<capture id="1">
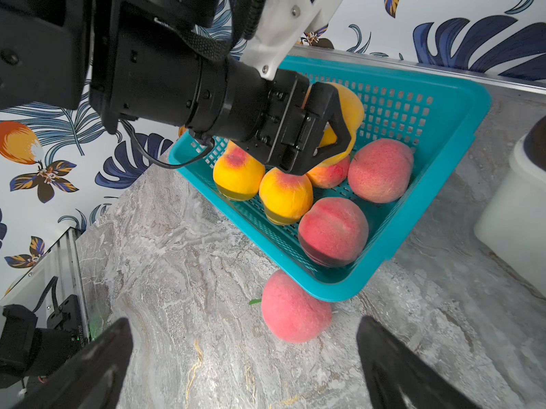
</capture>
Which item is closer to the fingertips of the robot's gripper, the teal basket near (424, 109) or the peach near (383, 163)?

peach

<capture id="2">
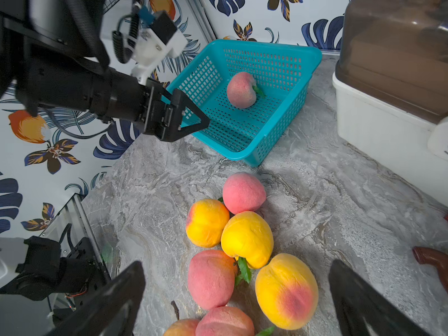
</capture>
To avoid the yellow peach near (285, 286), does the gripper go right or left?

left

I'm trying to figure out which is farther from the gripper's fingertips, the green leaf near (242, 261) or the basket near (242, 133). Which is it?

basket

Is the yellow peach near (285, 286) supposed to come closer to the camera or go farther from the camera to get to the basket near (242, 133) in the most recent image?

farther

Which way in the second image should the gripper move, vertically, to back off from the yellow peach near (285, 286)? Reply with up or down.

up

